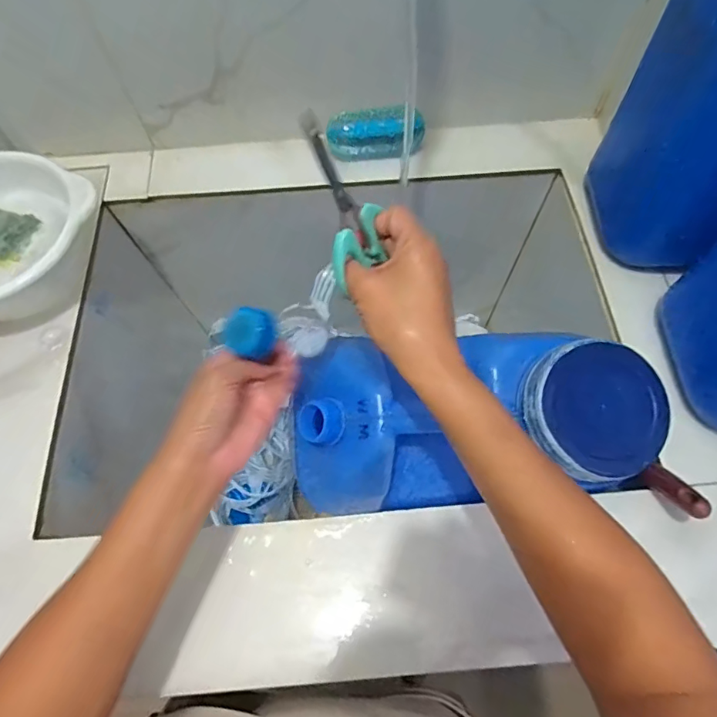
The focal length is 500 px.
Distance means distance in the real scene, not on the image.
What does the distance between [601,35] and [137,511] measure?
69.1 centimetres

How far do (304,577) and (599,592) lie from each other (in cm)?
25.9

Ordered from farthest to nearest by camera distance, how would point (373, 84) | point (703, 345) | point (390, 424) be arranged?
point (373, 84), point (703, 345), point (390, 424)

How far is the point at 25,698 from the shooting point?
0.929 feet

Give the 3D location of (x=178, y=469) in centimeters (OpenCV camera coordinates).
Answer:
(-12.7, 7.8, 35.1)

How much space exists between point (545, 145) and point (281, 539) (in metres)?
0.573

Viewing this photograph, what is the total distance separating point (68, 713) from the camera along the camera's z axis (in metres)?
0.288

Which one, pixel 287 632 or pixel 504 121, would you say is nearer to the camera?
pixel 287 632

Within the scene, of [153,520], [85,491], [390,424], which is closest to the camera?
[153,520]

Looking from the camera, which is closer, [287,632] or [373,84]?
[287,632]

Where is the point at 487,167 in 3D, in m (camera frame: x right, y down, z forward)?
(0.167, -0.247, 0.645)

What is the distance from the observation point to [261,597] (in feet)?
1.415

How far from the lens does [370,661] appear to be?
1.349 ft

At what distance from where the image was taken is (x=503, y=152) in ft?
2.122

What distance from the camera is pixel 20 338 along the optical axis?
1.799ft

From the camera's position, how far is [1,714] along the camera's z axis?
10.93 inches

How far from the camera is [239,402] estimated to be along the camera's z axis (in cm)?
38.4

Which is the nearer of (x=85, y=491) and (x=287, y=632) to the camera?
(x=287, y=632)

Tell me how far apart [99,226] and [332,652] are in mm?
555

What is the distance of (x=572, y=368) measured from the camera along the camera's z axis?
1.397 ft

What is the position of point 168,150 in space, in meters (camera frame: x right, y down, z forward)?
(-0.257, -0.281, 0.673)

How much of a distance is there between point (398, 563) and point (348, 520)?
5.8cm

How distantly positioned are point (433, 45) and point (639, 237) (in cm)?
31.5
